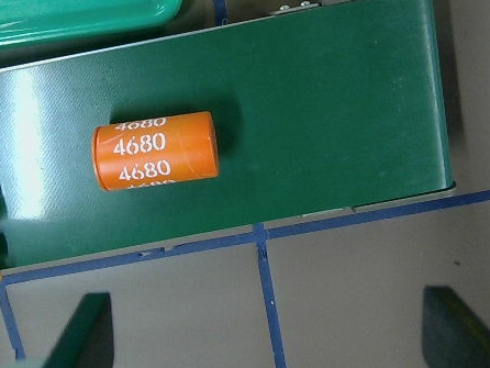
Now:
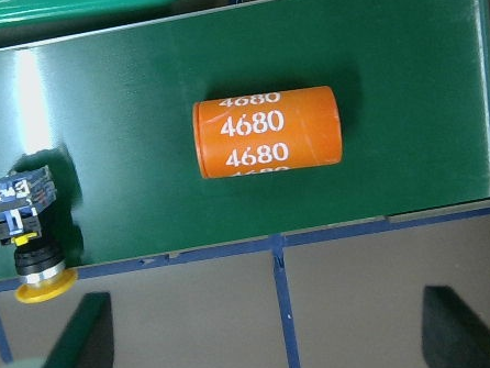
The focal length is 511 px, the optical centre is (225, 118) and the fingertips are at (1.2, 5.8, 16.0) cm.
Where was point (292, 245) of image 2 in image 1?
[274, 237]
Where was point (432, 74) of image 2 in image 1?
[384, 86]
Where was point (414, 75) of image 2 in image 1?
[367, 87]
